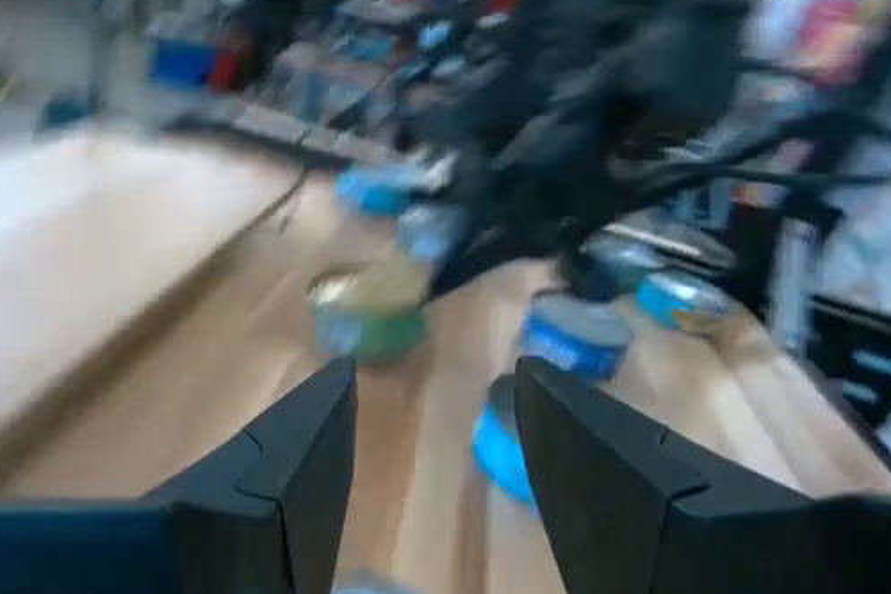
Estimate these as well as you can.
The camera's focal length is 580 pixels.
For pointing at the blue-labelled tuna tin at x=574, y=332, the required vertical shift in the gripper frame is down.
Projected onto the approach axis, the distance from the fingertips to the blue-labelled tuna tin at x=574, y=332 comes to 0.304 metres.
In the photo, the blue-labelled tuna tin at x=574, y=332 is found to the right of the gripper.
